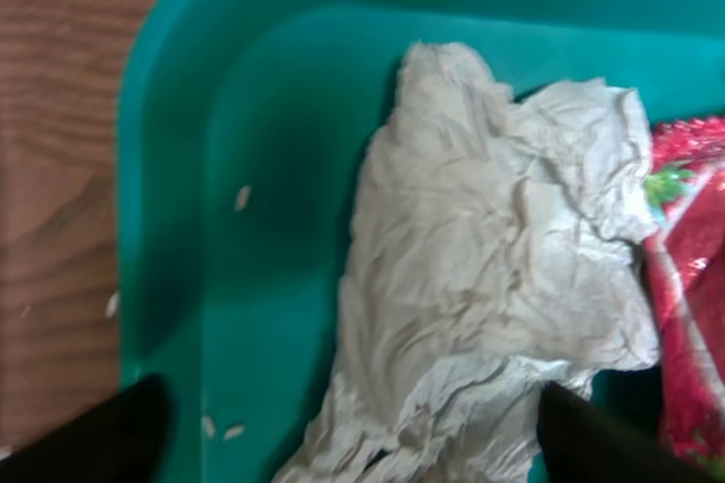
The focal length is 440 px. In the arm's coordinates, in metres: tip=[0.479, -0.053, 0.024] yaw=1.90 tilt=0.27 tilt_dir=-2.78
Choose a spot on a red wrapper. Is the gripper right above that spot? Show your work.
Red wrapper: pixel (716, 181)
Going straight down, the gripper lands at: (350, 386)
Gap right in the picture: about 0.079 m
Gap up in the picture: about 0.048 m
Picture right, in the arm's axes = (cos(yaw), sin(yaw)) = (cos(1.90), sin(1.90)) = (-0.323, 0.946)
Picture up, in the arm's axes = (-sin(yaw), cos(yaw)) = (-0.946, -0.323)
Move = gap right * picture right + gap up * picture up = 0.079 * (-0.323, 0.946) + 0.048 * (-0.946, -0.323) = (-0.071, 0.059) m
Goal = tip + move = (0.479, -0.053) + (-0.071, 0.059) = (0.408, 0.006) m
Length of the move = sqrt((-0.071)^2 + 0.059^2) = 0.092 m
Lined up (within 0.02 m)? 0.092 >= 0.02, so no
